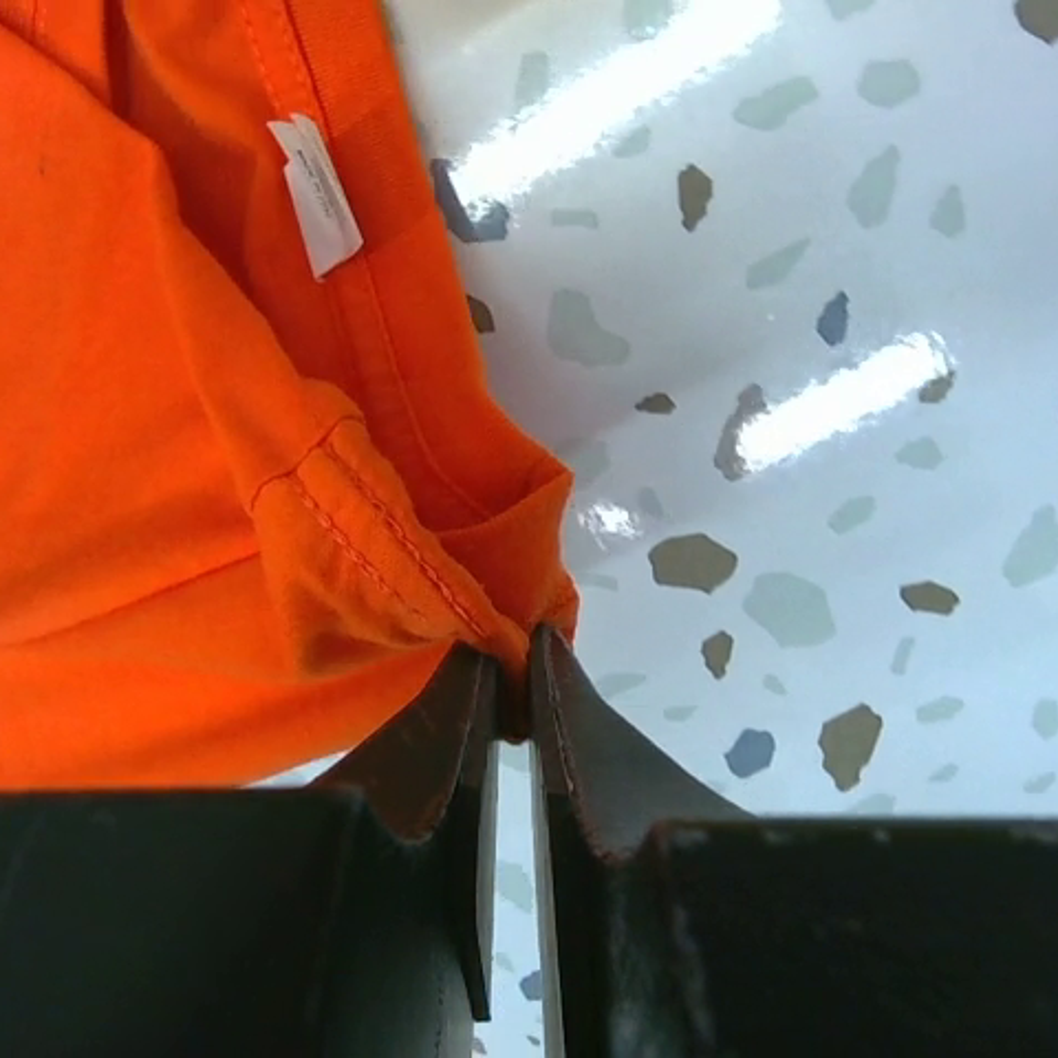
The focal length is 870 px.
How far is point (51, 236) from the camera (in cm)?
18.9
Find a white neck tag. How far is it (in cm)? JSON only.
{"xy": [318, 197], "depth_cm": 18.2}
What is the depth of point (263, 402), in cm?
18.0
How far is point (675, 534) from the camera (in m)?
0.213
